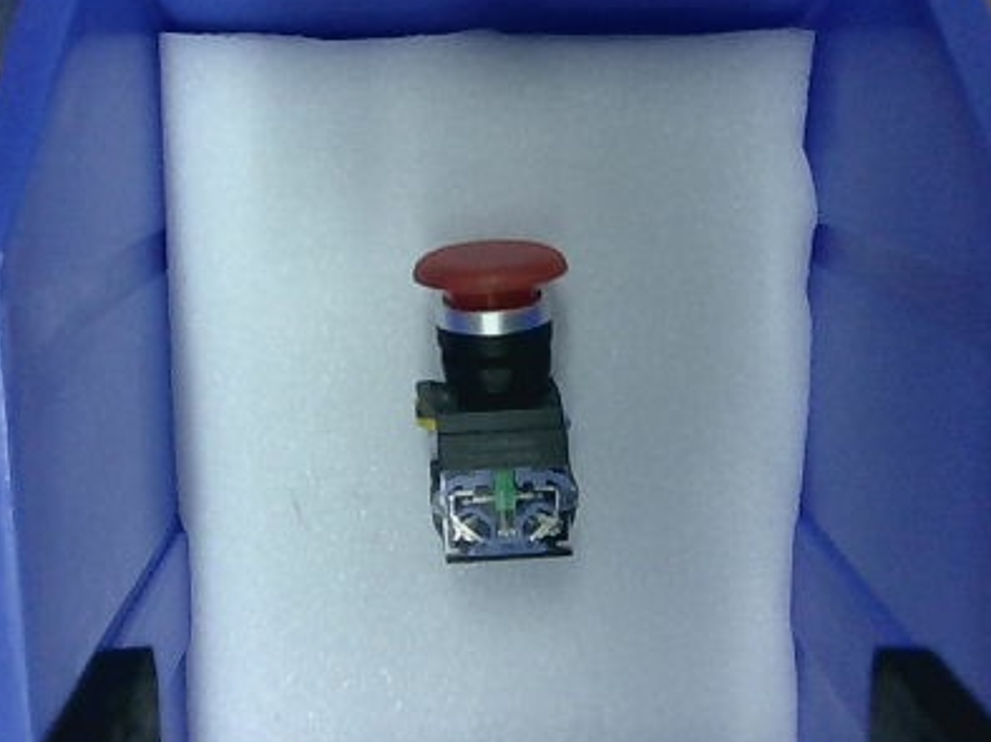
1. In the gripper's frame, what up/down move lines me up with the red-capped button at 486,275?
0.04m up
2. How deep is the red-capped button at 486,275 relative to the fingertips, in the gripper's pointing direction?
0.12m
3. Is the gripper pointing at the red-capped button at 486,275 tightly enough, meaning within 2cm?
nope
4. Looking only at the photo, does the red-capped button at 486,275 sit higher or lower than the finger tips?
higher
